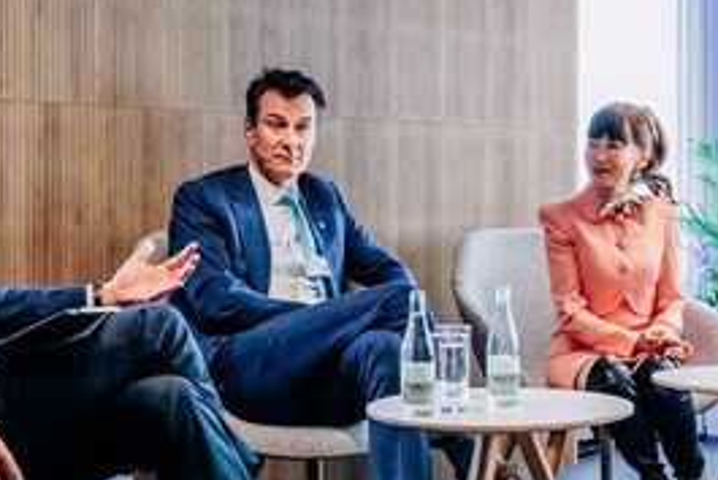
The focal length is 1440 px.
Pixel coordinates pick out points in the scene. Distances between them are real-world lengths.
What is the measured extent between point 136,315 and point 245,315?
0.97 metres

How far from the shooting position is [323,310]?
346cm

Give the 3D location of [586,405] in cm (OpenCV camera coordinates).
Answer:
(46, 34, 291)

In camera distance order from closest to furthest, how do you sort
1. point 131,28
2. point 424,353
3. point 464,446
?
point 424,353
point 464,446
point 131,28

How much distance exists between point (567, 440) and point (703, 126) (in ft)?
7.36

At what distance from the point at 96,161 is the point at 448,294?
137 cm

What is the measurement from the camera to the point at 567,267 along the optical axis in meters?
4.12

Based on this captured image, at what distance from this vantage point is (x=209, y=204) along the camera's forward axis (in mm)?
3803

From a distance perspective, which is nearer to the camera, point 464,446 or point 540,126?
point 464,446

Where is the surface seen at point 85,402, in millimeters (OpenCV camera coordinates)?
(-496, 296, 2648)

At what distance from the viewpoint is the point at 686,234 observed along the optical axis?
21.0ft

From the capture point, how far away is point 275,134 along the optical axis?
3910 mm

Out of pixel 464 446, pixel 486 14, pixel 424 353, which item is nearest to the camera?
pixel 424 353

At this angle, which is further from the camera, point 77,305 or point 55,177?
point 55,177

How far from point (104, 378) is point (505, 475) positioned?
138cm

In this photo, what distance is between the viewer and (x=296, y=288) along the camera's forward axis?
3920 mm

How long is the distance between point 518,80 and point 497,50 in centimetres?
14

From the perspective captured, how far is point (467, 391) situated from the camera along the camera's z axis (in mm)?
2922

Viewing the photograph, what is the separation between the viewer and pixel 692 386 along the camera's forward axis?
327cm

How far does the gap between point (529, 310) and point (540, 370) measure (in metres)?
0.23

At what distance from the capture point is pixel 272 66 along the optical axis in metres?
4.44

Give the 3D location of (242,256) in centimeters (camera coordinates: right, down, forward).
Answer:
(-31, 4, 383)

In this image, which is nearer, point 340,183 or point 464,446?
point 464,446
